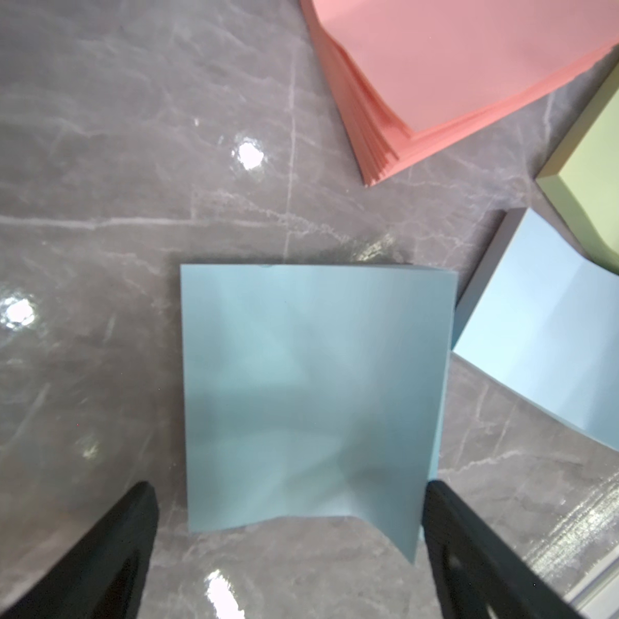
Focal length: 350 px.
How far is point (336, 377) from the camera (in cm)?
10.4
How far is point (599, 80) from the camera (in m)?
0.125
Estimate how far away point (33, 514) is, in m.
0.101
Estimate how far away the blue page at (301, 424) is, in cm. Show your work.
True span ≈ 7.5 cm
Edge pixels: (291, 515), (320, 266)
Span in pixels = √((320 − 291)² + (515 − 266)²) = 251 px
Depth = focal length × true span / span in pixels = 350 × 7.5 / 251 = 10.5 cm
